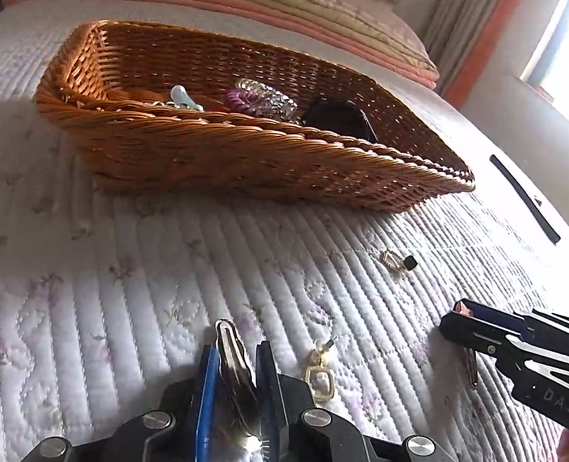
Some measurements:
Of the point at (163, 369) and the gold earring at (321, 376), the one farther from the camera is the gold earring at (321, 376).
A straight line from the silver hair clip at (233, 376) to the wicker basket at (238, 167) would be 0.098 meters long.
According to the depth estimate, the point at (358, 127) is 0.221 meters from the camera.
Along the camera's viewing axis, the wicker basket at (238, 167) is 0.165 meters out.
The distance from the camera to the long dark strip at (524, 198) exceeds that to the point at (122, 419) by 0.552 meters.
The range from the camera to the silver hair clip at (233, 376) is 0.114 meters.
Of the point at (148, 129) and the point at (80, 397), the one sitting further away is the point at (148, 129).
